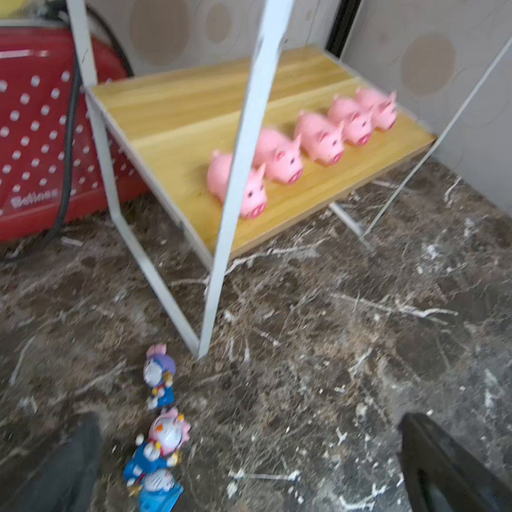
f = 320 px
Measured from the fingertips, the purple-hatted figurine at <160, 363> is 0.216 m away.
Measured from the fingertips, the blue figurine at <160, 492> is 0.199 m away.
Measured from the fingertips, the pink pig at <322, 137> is 0.221 m away.
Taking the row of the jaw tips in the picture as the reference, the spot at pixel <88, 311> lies above it.
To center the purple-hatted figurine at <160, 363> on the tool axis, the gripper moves 0.079 m to the left and 0.131 m down.
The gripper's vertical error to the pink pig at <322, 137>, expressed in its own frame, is 0.045 m up.
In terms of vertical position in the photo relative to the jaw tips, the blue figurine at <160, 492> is further down.
